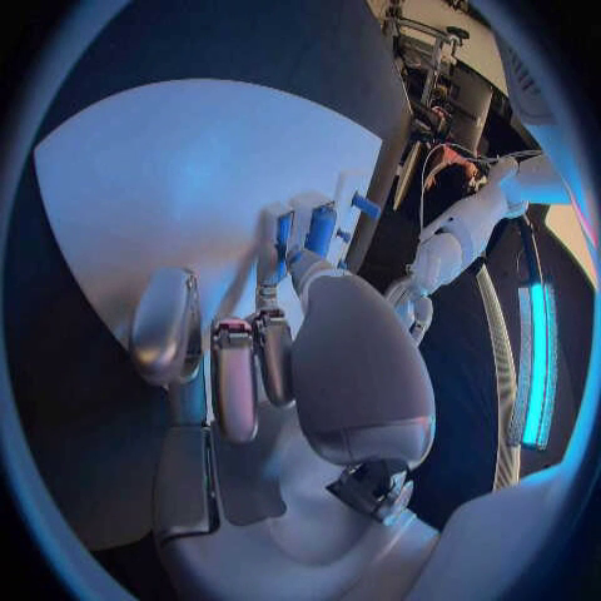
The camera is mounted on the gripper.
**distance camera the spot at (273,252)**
It's roughly 13.3cm from the lens.

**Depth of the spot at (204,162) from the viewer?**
Its depth is about 6.6cm.

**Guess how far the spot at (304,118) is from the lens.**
I'd say 9.7cm.

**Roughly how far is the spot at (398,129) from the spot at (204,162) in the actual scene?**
Roughly 48.5cm in a straight line.

